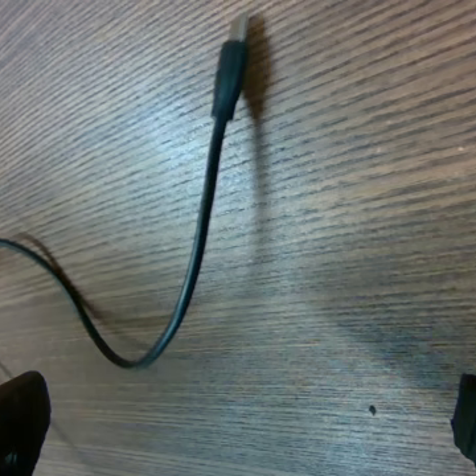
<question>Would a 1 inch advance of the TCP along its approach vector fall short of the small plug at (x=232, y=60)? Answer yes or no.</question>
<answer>yes</answer>
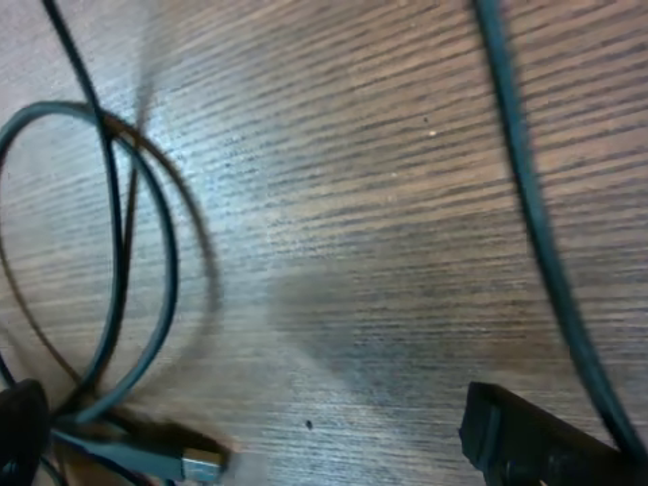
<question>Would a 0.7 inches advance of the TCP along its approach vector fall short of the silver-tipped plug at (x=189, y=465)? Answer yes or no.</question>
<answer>yes</answer>
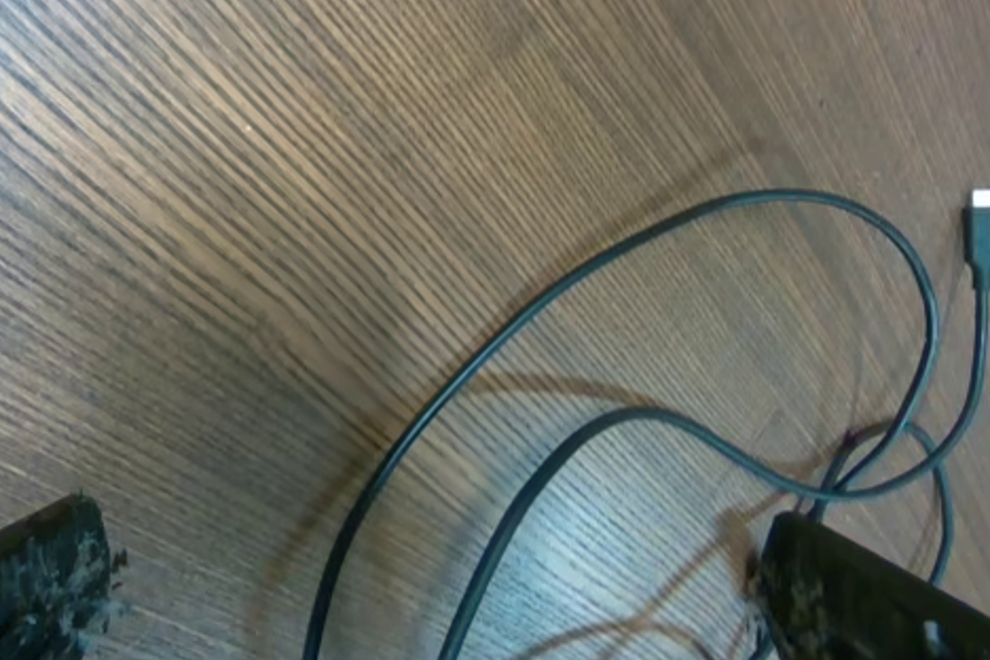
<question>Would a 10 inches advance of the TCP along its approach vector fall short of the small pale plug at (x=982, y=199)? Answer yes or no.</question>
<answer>no</answer>
